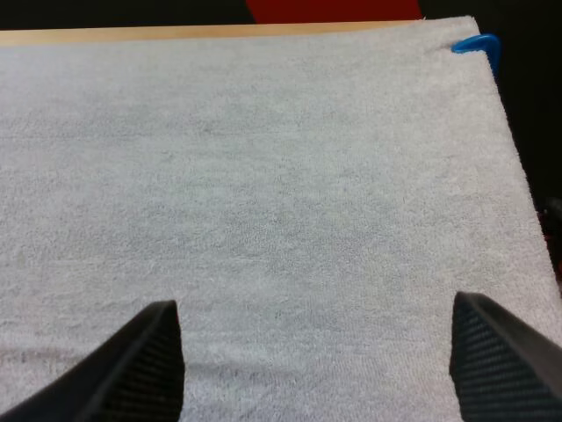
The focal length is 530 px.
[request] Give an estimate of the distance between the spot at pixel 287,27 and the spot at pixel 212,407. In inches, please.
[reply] 19.4 inches
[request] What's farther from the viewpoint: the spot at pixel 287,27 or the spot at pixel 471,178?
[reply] The spot at pixel 287,27
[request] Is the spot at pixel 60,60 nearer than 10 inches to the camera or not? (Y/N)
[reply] N
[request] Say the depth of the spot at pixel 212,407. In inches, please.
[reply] 13.1 inches
